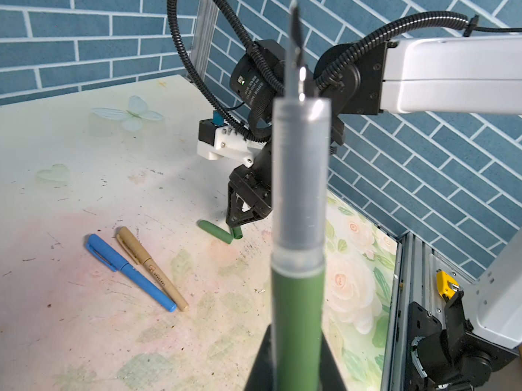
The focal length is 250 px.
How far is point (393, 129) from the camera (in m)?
0.562
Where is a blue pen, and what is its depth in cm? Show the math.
Position in the image: (104, 253)
Opposite edges: (87, 238), (174, 310)
Size in the image = sqrt((174 - 87)^2 + (310 - 238)^2) = 113 px
Physical size ≈ 13.5 cm
Depth = focal length * physical size / size in the image = 250 * 13.5 / 113 = 29.9 cm
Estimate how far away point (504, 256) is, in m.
0.301
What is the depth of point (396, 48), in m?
0.205
